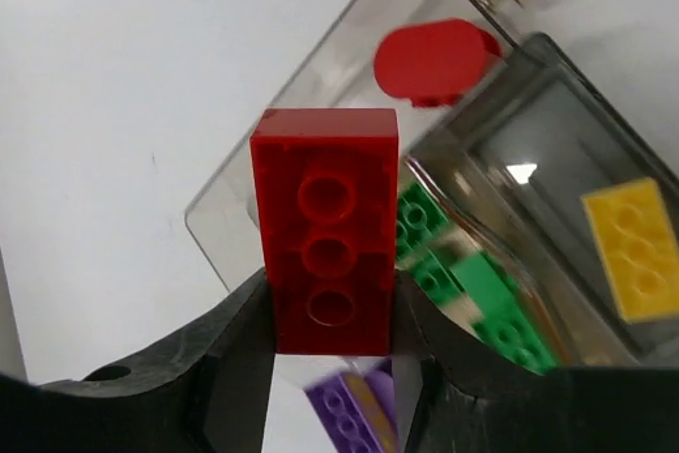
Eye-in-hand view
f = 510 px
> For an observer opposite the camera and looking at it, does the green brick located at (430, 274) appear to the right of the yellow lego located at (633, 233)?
yes
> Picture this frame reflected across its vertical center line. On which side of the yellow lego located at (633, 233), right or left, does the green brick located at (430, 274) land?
right
